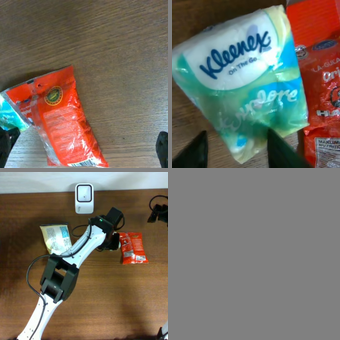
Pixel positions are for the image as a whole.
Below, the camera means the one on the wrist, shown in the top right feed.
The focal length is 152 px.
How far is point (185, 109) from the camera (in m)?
0.10
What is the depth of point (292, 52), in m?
0.07
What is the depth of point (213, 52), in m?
0.06
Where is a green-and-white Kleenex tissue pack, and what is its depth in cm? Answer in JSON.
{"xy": [238, 70], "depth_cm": 6.5}
